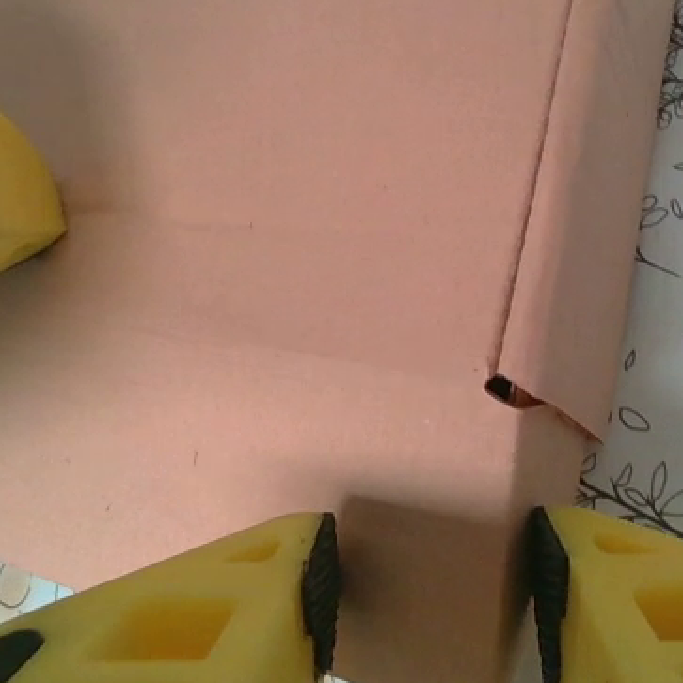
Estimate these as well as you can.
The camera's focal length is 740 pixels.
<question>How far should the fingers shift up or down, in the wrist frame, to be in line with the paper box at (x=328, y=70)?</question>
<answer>up by 5.1 cm</answer>
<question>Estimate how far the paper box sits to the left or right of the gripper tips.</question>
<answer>left by 1.6 cm</answer>
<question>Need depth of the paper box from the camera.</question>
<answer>roughly 11.2 cm</answer>
